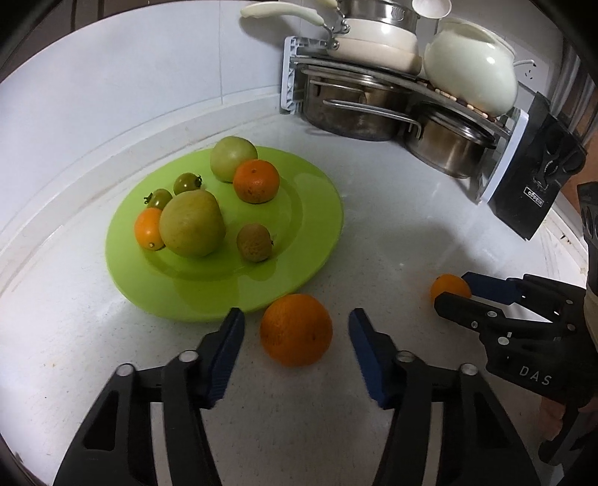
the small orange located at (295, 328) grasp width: 3.9 cm
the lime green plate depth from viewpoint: 14.2 cm
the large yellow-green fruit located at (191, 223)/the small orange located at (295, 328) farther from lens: The large yellow-green fruit
